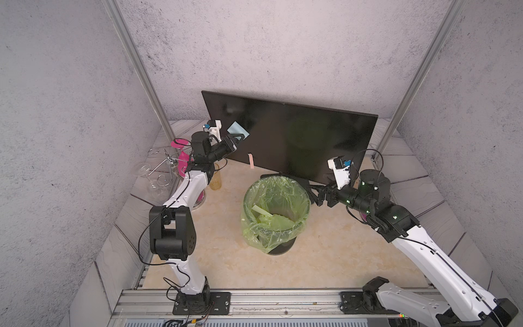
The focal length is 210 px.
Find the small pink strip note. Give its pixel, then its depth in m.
(251, 162), 0.931 m
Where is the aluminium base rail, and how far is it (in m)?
(225, 303), 0.742 m
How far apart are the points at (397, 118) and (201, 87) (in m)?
0.970
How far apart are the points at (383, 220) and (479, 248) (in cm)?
47.0
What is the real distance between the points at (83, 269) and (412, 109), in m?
1.400
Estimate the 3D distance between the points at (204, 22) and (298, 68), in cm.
40.2
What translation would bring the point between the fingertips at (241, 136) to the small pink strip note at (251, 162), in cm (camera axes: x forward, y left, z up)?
8.1, -3.7, -10.2
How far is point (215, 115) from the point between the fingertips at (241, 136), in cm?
13.7
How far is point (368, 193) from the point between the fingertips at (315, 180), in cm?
20.0
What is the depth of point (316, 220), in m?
0.967
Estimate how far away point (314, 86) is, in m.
0.940
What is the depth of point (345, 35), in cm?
79.0
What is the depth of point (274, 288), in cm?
78.5
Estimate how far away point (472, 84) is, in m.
0.677
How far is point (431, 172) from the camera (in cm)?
86.1
